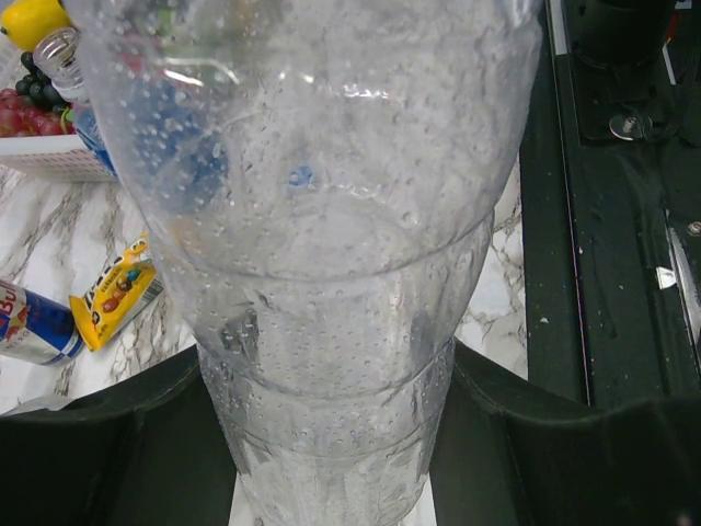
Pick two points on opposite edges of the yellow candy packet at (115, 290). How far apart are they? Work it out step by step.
Actual size ≈ 4.4 cm
Edges: (101, 273), (136, 313)
Size in the image = sqrt((136 - 101)^2 + (313 - 273)^2) = 53 px
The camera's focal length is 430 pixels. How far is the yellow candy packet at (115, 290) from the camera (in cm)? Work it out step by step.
Depth = focal length * actual size / size in the image = 430 * 4.4 / 53 = 35.7 cm
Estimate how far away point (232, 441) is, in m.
0.095
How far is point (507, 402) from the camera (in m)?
0.074
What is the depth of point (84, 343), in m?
0.383
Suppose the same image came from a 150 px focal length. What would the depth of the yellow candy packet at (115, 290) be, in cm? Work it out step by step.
Depth = focal length * actual size / size in the image = 150 * 4.4 / 53 = 12.5 cm
